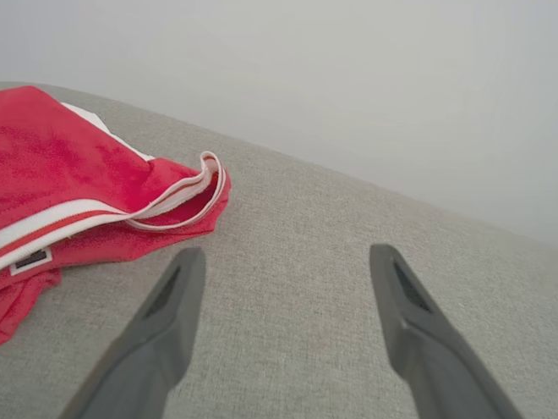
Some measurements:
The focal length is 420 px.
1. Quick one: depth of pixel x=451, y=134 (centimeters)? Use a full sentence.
Pixel x=451, y=134 has a depth from the camera of 60.5 cm.
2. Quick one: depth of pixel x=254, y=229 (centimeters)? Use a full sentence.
Pixel x=254, y=229 has a depth from the camera of 31.2 cm.
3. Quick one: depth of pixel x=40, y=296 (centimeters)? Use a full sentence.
Pixel x=40, y=296 has a depth from the camera of 22.3 cm.
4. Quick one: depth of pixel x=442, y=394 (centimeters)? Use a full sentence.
Pixel x=442, y=394 has a depth from the camera of 6.7 cm.
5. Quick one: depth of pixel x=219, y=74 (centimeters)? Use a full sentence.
Pixel x=219, y=74 has a depth from the camera of 56.6 cm.
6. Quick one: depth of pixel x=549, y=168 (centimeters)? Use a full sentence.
Pixel x=549, y=168 has a depth from the camera of 63.2 cm.
